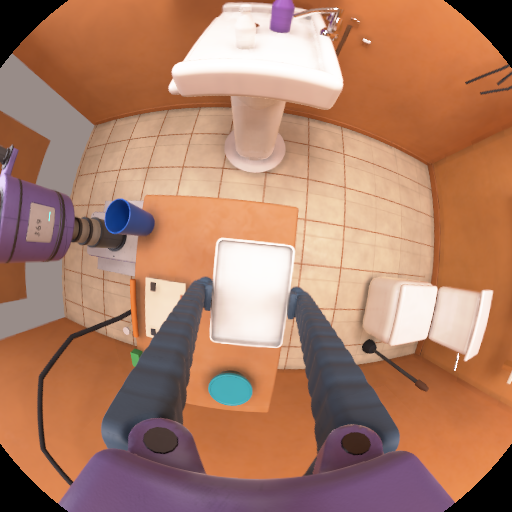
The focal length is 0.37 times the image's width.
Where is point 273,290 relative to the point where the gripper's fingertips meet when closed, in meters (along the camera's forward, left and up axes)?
(0.007, -0.037, 0.010)

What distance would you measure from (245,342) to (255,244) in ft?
0.53

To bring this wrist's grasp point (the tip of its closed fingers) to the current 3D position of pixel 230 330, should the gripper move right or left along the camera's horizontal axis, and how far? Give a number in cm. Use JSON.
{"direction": "left", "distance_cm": 3.4}

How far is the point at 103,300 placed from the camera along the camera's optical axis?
3.884 feet

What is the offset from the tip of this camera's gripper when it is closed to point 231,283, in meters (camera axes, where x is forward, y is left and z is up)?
(0.005, 0.030, 0.022)

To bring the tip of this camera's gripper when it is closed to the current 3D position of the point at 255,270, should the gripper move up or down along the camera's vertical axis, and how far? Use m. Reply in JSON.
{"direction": "up", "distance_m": 0.043}

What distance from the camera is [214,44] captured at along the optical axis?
0.33m

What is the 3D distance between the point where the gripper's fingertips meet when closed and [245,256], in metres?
0.07

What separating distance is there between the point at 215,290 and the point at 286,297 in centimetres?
11.3

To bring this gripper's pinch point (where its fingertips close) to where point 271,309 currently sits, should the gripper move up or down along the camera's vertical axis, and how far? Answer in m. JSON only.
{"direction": "down", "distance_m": 0.022}

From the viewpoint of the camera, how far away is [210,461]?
1.378 ft

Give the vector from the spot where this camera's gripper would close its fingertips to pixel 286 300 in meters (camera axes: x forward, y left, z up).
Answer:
(-0.002, -0.057, -0.005)

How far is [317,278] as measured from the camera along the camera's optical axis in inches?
49.48

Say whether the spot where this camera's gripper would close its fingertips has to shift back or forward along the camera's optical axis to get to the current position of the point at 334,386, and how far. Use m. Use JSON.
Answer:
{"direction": "back", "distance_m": 0.229}

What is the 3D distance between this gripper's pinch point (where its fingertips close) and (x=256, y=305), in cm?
1.9

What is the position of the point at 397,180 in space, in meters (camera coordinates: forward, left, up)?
(1.287, -1.263, 0.674)

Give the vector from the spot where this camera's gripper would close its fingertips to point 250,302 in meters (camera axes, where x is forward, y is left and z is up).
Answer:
(0.006, 0.000, -0.009)

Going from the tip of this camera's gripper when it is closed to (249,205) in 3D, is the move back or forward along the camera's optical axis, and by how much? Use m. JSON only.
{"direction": "forward", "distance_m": 0.140}

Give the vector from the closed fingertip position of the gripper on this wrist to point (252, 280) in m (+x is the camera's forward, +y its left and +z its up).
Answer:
(0.006, -0.003, 0.027)
